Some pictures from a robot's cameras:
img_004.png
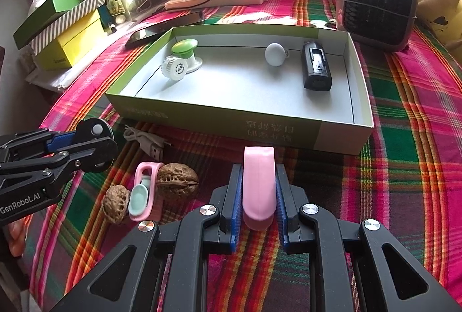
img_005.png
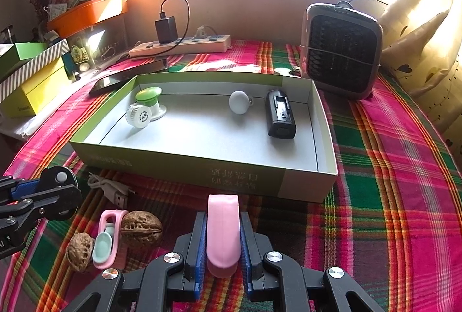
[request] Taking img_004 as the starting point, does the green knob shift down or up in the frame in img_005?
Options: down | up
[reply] down
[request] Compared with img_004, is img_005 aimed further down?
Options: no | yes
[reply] no
